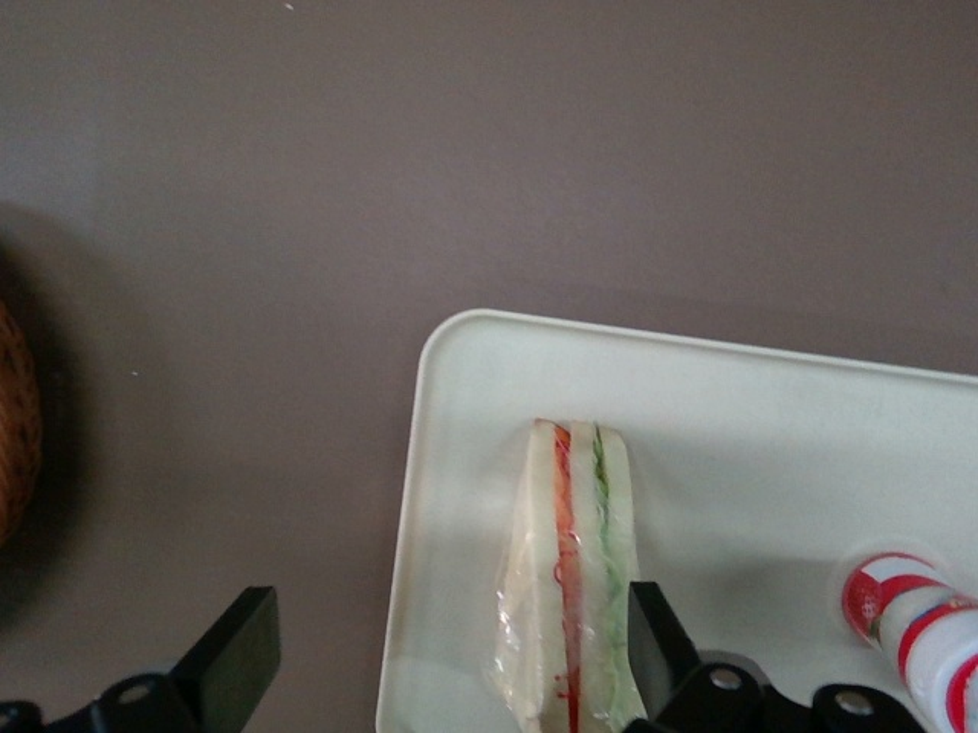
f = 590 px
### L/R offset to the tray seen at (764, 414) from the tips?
15 cm right.

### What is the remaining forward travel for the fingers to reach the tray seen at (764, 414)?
Roughly 14 cm.

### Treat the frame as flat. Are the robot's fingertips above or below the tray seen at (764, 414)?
Below.

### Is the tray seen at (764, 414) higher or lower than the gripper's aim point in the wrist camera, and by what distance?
1 cm up.

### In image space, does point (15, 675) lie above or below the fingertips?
Below.

